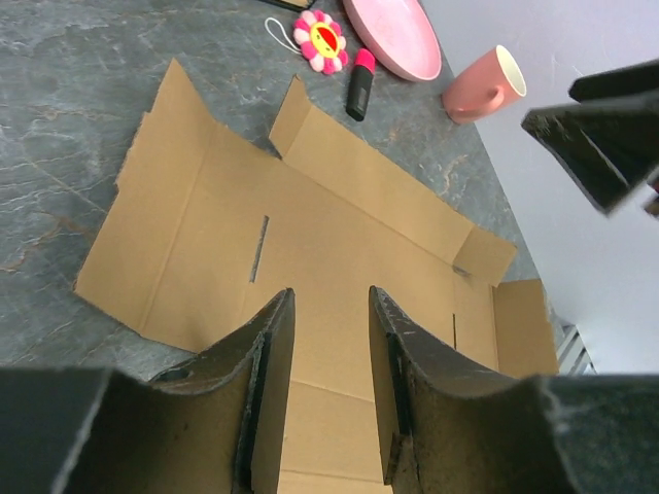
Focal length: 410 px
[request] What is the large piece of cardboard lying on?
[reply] A dark grey stone-look surface
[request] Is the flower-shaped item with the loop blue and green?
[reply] No, it's pink and white with a yellow and red centre
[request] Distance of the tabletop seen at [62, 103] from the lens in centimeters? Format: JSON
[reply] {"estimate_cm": 24.9}
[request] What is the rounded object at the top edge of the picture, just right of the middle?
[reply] A pink dish
